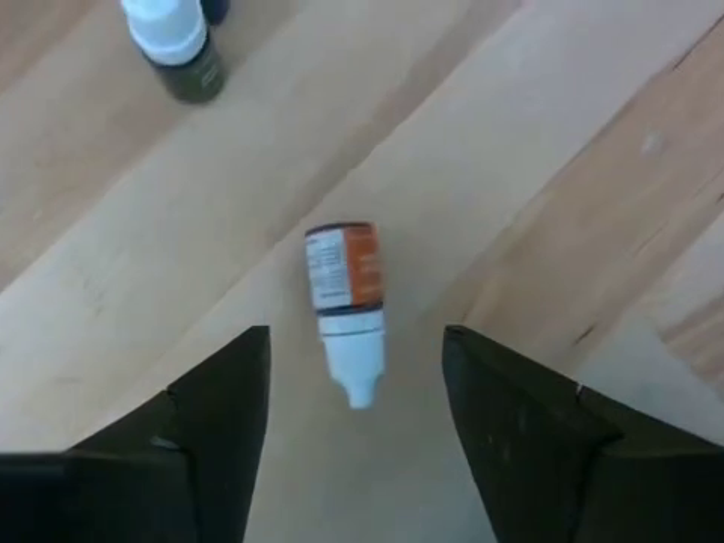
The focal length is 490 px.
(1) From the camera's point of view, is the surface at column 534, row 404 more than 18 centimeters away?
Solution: Nope.
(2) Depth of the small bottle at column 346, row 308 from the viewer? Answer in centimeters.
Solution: Roughly 12.0 centimeters.
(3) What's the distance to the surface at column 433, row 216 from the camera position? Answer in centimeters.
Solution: I'd estimate 14.7 centimeters.
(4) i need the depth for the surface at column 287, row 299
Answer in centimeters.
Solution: It's about 14.0 centimeters away.
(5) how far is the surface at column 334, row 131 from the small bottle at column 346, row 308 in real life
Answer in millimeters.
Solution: Around 56 millimeters, point to point.
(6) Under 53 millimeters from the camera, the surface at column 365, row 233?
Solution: Nope.
